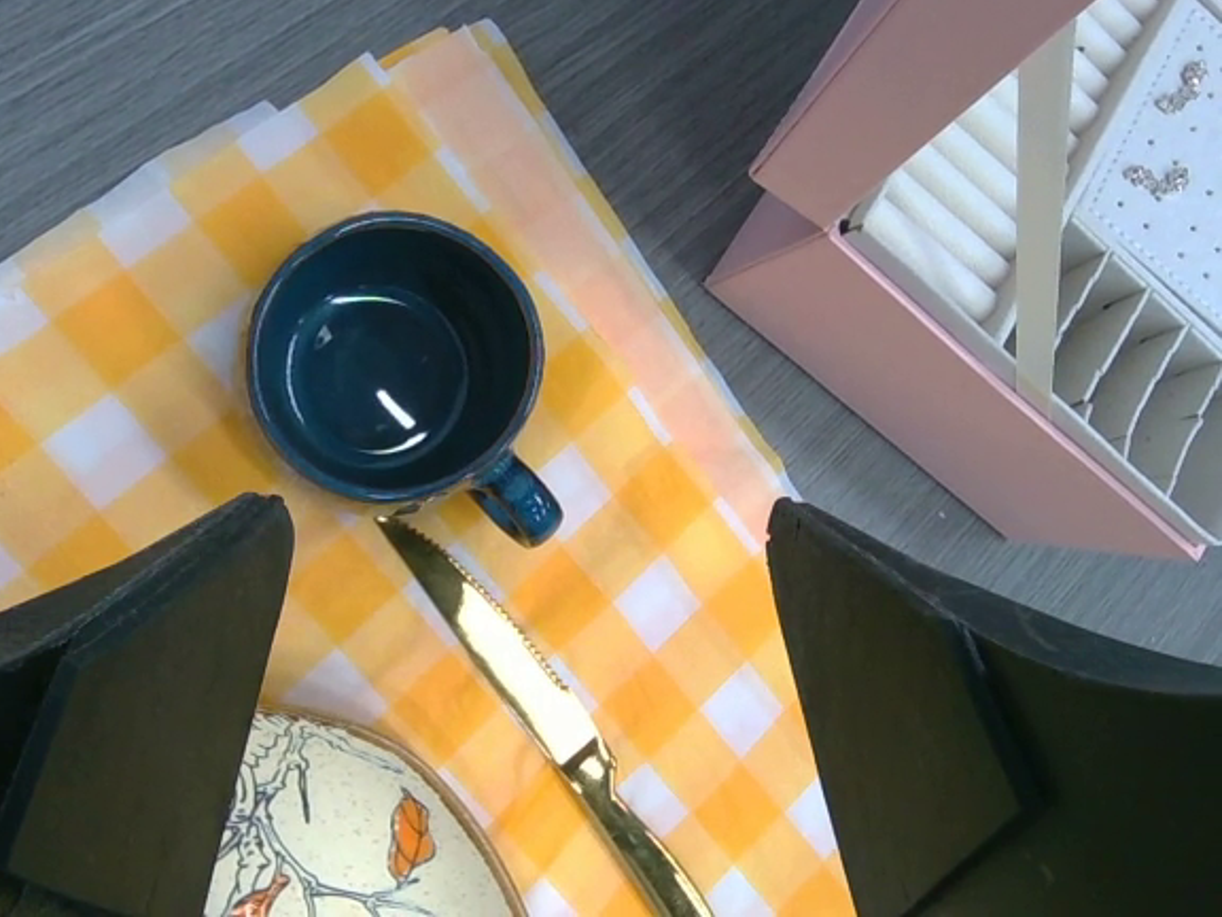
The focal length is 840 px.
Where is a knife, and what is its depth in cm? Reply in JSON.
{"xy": [546, 705], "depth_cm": 27.8}
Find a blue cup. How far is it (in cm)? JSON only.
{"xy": [395, 353], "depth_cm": 26.9}
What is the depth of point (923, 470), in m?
0.332
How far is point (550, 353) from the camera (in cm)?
28.4
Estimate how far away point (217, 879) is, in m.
0.241
